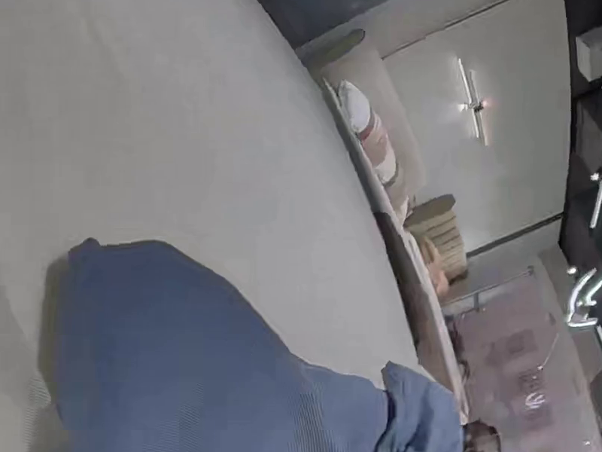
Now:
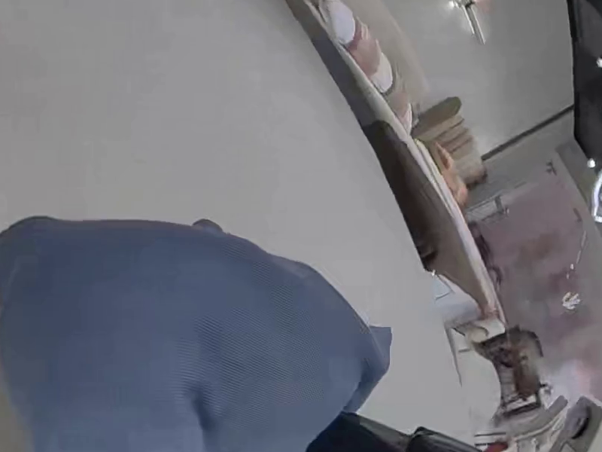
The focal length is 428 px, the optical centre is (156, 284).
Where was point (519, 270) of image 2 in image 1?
[488, 367]
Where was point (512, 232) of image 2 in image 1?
[486, 329]
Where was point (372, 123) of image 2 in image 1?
[375, 210]
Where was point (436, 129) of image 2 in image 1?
[427, 223]
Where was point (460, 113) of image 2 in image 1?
[452, 210]
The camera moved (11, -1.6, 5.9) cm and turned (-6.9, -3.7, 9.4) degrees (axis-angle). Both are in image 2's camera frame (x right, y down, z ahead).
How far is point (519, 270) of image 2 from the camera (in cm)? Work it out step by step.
Match in image 1: (488, 367)
Lens distortion: too large to triangulate
Estimated depth ≈ 553.6 cm
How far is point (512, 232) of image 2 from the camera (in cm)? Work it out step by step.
Match in image 1: (486, 329)
Lens distortion: too large to triangulate
Estimated depth ≈ 550.7 cm
